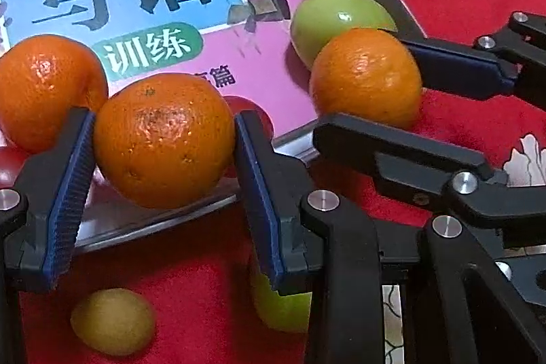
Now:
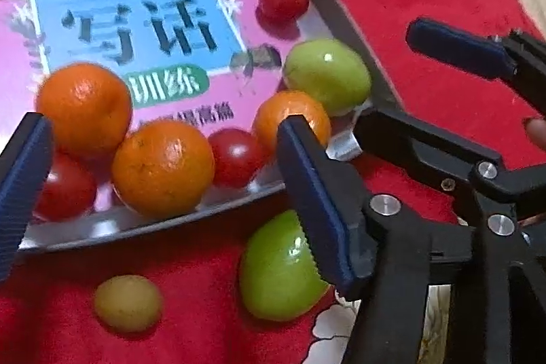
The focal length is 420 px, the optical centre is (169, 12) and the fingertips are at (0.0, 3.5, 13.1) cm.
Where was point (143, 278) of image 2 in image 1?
[129, 292]
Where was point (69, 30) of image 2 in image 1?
out of view
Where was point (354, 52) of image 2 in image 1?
[374, 1]
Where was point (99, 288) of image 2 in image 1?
[78, 307]
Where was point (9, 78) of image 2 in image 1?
out of view
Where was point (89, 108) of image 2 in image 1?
[52, 88]
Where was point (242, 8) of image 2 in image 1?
out of view
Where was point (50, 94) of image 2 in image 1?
[6, 73]
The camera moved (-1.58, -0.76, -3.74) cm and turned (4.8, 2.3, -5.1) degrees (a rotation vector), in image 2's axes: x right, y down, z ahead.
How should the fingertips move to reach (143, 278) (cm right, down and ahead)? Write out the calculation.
Match in image 1: (129, 292)
Lens distortion: noticeable, but triangulation still works here
Without the rotation = (129, 292) rotated by (-4.8, -2.3, 5.1) degrees = (81, 342)
Shift in y = 342 − 278 = 64 px
Pixels from centre = 342 − 12 = 330 px
Depth = (focal length × move down − pixels from centre × move ahead) / shift = (420 × (-0.76) − 330 × (-3.74)) / 64 = (-319.2 − (-1234.2)) / 64 = 915 / 64 = 14.3 cm
Right of the camera ≈ -1.0 cm
Down from the camera ≈ 10.7 cm
From the fingertips = (right, down, depth) − fingertips = (-1.0, 10.7, 14.3) − (0.0, 3.5, 13.1) = (-1.0, 7.2, 1.2) cm
Is that point where the fingertips would close? no
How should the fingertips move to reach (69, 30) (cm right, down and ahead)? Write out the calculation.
Match in image 1: out of view, so can't triangulate
Estimated depth ≈ 22.0 cm
Right of the camera = (x − centre x) × depth / focal length = (69 − 169) × 22.0 / 420 = -5.2 cm
Down from the camera = (y − centre y) × depth / focal length = (30 − 12) × 22.0 / 420 = 0.9 cm
From the fingertips = (right, down, depth) − fingertips = (-5.2, 0.9, 22.0) − (0.0, 3.5, 13.1) = (-5.2, -2.6, 8.9) cm
Is that point where the fingertips would close? no
